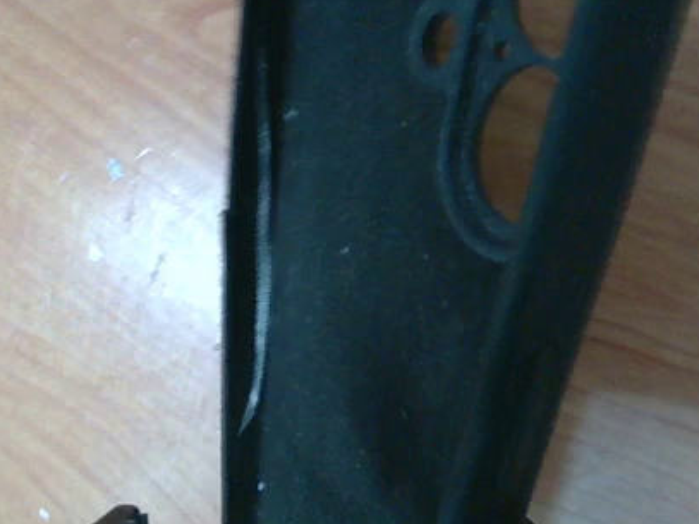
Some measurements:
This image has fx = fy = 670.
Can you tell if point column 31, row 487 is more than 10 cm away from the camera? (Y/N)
Y
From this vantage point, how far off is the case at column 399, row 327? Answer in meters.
0.110 m
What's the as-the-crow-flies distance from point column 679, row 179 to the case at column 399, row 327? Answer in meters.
0.046 m
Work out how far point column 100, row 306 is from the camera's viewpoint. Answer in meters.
0.166 m
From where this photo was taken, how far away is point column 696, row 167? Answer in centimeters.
9.6 cm
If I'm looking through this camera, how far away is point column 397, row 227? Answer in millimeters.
108 mm
